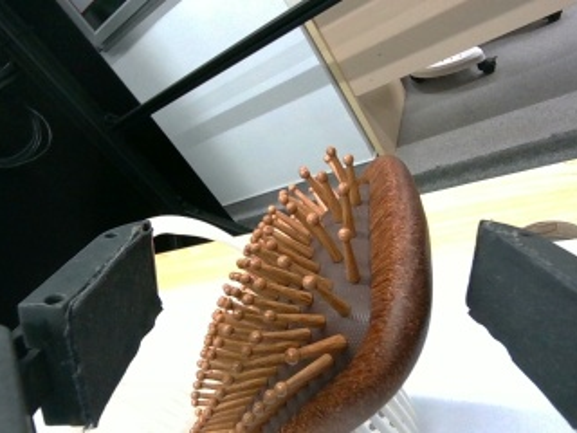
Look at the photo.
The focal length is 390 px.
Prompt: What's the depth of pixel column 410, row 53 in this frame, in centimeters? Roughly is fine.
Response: I'd estimate 120 centimeters.

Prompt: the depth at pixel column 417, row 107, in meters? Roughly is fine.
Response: Roughly 1.71 meters from the viewpoint.

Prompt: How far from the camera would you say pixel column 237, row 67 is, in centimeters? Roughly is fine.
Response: Approximately 136 centimeters.

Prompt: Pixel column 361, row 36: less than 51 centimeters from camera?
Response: nope

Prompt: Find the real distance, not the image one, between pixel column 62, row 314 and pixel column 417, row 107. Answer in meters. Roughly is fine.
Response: Somewhere around 1.82 meters.

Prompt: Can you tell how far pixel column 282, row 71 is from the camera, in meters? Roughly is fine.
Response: Roughly 1.32 meters.

